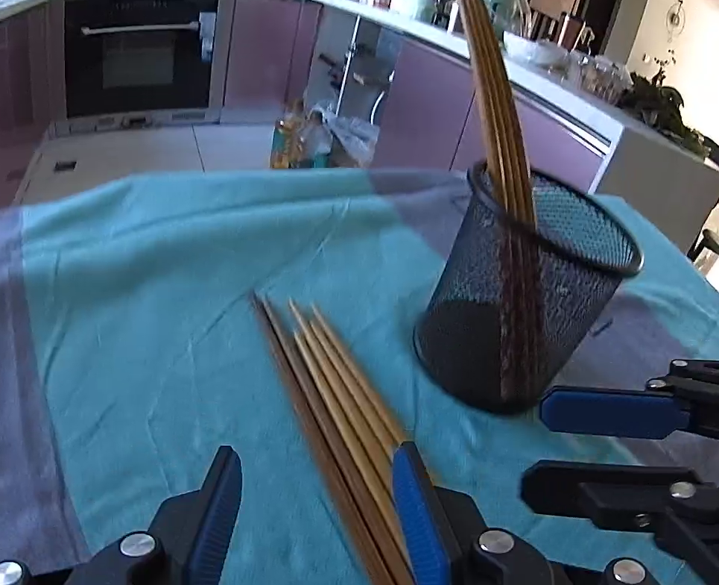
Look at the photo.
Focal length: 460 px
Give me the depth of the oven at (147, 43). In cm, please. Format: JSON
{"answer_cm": 184.9}
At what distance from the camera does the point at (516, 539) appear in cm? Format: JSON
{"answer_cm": 7.4}
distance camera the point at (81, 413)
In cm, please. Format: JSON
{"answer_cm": 16.2}
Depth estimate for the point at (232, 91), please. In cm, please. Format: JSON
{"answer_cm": 220.9}
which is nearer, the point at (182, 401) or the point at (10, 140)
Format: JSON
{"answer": "point at (182, 401)"}
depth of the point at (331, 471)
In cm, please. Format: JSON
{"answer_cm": 17.3}
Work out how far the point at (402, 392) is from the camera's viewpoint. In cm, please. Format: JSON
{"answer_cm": 21.7}
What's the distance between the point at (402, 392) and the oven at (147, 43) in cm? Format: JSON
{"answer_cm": 232.3}
